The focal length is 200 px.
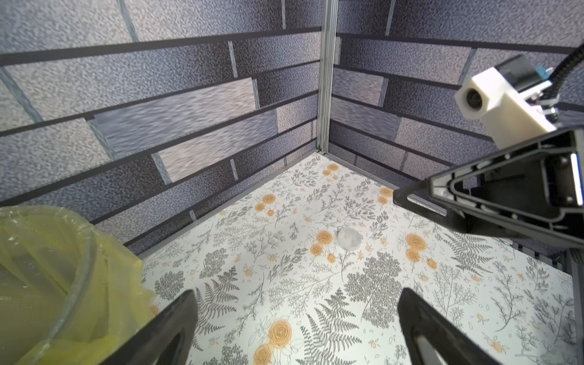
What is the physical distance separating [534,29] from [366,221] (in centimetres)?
47.4

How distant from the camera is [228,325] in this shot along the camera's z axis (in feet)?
1.217

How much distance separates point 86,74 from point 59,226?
25.6 cm

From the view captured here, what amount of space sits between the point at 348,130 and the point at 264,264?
548 mm

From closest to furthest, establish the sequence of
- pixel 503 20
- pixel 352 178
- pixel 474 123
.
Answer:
pixel 503 20 < pixel 474 123 < pixel 352 178

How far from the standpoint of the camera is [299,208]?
58.8 centimetres

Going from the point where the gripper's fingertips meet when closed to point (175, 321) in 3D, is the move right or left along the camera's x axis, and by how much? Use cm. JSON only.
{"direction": "left", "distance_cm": 4.6}

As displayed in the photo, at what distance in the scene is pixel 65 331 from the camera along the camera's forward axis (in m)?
0.137

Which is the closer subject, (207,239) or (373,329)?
(373,329)

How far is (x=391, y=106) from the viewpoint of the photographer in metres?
0.623

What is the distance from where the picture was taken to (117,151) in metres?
0.400

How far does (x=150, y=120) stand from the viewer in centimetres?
42.0

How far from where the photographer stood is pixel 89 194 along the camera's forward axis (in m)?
0.393

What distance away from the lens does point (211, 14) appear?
42.6cm

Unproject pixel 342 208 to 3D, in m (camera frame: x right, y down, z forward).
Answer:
(0.136, 0.073, 0.586)

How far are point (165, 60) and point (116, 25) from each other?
7.7 centimetres

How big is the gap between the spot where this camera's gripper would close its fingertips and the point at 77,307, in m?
0.169

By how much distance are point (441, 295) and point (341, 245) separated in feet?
0.692

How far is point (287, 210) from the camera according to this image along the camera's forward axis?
0.583 meters

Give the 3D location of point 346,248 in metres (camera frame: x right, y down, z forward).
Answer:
(0.122, 0.150, 0.488)

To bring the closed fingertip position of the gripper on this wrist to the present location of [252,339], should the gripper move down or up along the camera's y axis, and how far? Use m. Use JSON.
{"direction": "down", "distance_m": 0.207}

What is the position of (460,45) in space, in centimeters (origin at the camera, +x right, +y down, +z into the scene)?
(37.2, -28.6, 46.0)

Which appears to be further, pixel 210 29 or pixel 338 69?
pixel 338 69

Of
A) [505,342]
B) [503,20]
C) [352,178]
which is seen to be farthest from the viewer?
[352,178]

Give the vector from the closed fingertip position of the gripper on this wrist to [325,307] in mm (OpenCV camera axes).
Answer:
(58, 176, 299)

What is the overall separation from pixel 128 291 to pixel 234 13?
1.710 feet

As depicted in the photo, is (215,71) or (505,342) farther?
(215,71)
